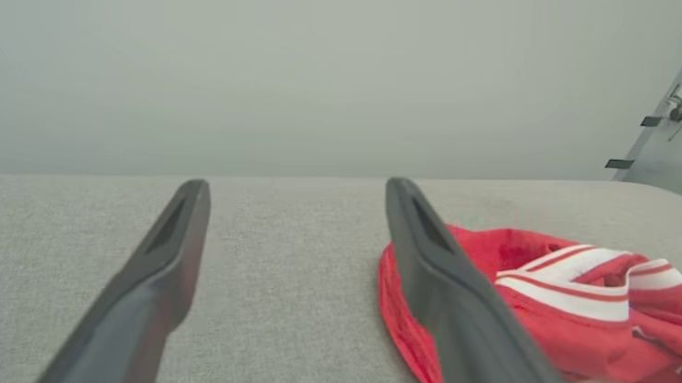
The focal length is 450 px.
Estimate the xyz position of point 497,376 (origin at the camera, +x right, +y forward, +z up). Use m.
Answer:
(0.021, 0.066, -0.025)

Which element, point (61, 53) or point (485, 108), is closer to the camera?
point (61, 53)

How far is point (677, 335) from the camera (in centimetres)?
28.6

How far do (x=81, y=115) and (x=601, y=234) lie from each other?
64.5cm

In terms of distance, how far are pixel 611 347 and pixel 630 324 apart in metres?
0.028

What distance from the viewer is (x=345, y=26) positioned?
0.600 metres

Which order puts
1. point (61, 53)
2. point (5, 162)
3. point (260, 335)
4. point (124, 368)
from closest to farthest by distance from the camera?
point (124, 368) → point (260, 335) → point (61, 53) → point (5, 162)

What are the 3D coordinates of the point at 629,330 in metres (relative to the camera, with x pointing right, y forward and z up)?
(0.164, 0.281, -0.079)

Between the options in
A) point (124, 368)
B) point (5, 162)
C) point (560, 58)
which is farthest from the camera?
point (560, 58)

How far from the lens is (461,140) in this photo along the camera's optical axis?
77.7cm

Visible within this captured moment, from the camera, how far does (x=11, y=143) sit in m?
0.561

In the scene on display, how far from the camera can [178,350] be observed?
0.258 meters

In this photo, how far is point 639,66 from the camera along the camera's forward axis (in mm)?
788

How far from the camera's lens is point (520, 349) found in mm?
69

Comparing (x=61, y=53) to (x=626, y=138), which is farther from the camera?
(x=626, y=138)

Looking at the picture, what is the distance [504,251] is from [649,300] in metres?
0.090

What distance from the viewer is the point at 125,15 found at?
50.8 centimetres

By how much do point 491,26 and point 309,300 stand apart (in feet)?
1.719

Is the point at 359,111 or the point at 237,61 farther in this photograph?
the point at 359,111

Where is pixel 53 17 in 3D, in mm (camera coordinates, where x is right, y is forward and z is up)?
(-347, 486, 211)

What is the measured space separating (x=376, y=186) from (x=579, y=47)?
465mm

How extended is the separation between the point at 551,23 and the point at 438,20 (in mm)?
182

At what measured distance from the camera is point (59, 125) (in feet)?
1.853
